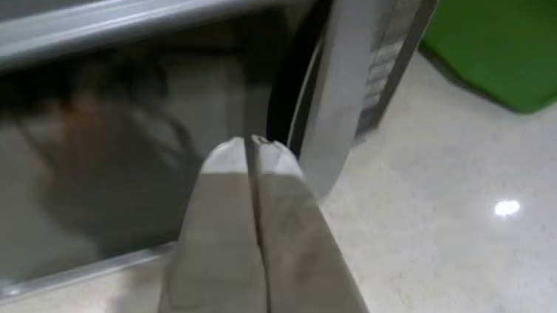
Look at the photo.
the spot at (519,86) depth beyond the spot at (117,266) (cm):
11.7
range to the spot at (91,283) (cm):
39.0
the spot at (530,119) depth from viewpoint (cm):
49.8
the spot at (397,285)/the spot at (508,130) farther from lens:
spot at (508,130)
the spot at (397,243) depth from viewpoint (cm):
43.0
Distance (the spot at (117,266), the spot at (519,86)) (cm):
42.1
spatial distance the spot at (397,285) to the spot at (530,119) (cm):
21.8
